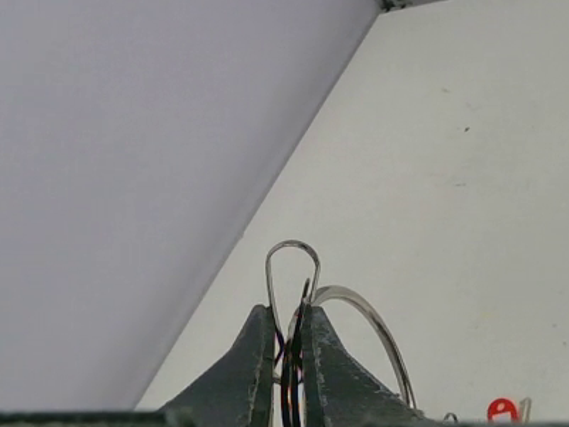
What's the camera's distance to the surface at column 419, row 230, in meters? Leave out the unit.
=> 0.549
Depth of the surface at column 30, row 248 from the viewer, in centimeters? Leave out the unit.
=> 60.9
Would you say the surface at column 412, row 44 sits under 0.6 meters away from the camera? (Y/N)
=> N
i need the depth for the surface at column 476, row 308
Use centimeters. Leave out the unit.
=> 45.9
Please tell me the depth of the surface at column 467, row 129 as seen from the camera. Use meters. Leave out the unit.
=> 0.590
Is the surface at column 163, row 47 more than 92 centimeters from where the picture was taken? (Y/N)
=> N
